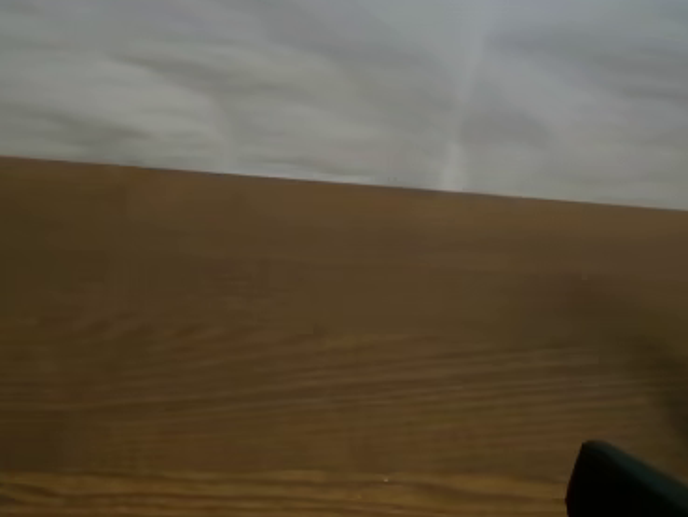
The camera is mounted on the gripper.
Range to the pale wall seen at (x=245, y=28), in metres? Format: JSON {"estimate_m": 0.559}
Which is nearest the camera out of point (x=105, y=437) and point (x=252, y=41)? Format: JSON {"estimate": "point (x=105, y=437)"}
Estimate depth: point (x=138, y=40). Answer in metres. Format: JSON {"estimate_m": 0.546}
